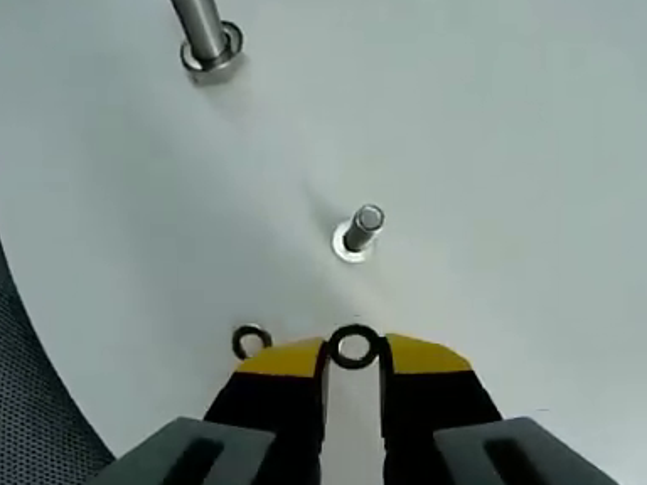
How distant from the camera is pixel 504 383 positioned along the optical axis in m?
0.168

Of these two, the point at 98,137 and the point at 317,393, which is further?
the point at 98,137

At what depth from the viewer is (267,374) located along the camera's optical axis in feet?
0.295

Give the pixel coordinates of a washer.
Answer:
[354, 346]

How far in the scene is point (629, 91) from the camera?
0.194 meters

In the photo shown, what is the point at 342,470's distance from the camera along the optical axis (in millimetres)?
162

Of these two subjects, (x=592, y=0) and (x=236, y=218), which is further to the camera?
(x=592, y=0)

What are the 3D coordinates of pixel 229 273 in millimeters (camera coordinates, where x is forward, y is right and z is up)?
(173, -46, -16)

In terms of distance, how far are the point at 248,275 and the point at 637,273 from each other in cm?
25.3

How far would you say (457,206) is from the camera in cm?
18.0

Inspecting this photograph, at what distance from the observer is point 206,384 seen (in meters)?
0.166

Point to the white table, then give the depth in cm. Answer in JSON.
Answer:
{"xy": [565, 132], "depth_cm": 18.7}

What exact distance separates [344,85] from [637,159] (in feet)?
0.754

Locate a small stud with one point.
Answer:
(359, 231)

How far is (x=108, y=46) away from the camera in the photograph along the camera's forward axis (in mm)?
189

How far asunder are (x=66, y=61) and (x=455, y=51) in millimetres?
280

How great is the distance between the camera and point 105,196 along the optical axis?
0.580ft

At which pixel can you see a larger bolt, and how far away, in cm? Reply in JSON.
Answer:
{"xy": [201, 22], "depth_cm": 14.0}

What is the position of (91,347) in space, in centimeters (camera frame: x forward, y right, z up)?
(16.6, -13.0, -6.6)

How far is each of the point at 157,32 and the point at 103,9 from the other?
7.2 cm

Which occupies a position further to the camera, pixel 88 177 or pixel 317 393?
pixel 88 177
